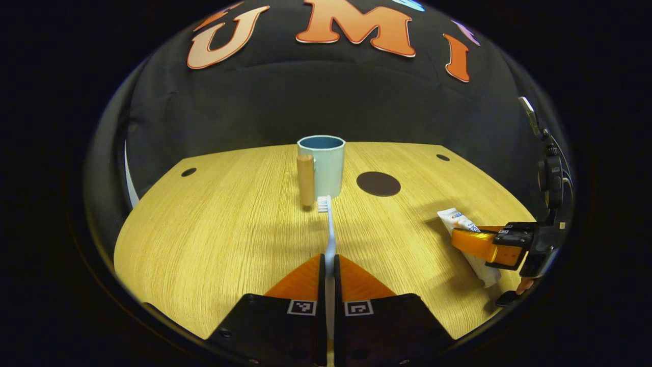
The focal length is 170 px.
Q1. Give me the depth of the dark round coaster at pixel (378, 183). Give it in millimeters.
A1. 341 millimeters

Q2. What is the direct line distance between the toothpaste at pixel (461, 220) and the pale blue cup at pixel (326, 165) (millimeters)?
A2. 246 millimeters

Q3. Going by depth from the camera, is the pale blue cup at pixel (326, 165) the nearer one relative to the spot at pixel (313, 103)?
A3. yes

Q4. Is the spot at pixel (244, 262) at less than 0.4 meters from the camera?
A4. yes

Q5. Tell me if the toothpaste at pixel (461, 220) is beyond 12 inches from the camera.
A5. no

